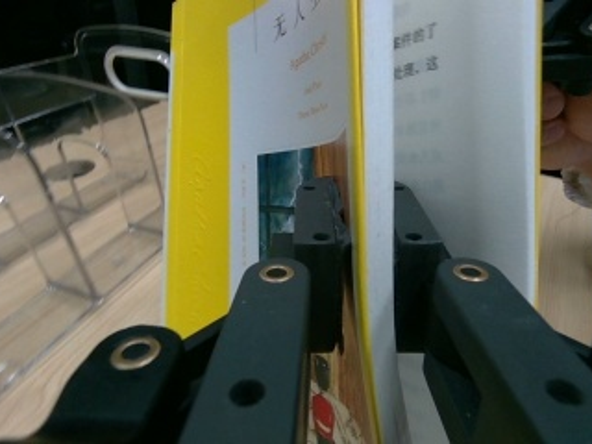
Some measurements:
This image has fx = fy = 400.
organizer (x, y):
(34, 213)
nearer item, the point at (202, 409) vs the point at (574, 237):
the point at (202, 409)
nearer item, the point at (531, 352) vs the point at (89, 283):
the point at (531, 352)
